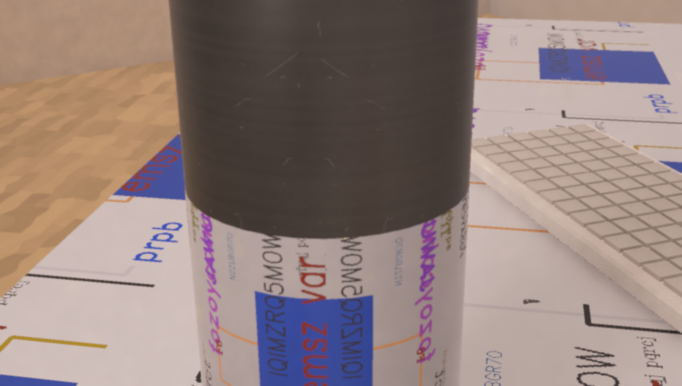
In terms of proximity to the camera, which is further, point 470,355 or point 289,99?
point 470,355

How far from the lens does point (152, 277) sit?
540 millimetres

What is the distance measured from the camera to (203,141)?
0.792 feet

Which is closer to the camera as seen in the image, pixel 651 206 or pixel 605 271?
pixel 605 271

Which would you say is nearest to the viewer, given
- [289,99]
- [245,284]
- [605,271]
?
[289,99]

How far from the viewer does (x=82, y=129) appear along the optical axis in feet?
9.090

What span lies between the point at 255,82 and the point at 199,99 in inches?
0.85

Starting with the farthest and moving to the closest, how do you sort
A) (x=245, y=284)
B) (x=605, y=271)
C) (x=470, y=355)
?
(x=605, y=271) → (x=470, y=355) → (x=245, y=284)

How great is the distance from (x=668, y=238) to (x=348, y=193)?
1.229ft

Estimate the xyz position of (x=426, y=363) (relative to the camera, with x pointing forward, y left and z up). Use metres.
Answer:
(0.265, -0.026, -0.051)

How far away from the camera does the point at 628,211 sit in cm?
58.2

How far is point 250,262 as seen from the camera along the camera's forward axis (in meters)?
0.245

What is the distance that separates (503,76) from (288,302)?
73.6 centimetres

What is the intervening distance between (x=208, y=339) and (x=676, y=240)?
36.8cm

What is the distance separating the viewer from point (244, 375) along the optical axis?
0.263m

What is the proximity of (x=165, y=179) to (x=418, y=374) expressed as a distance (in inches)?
17.91

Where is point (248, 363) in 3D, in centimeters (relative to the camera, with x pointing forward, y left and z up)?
(26.0, 2.7, -5.0)

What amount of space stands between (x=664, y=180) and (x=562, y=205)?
0.094 meters

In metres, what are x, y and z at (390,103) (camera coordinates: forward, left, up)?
(0.225, -0.013, 0.023)

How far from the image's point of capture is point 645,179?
631 millimetres

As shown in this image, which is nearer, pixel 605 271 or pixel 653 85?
pixel 605 271

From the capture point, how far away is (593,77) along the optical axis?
934 millimetres

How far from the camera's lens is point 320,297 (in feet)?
0.798
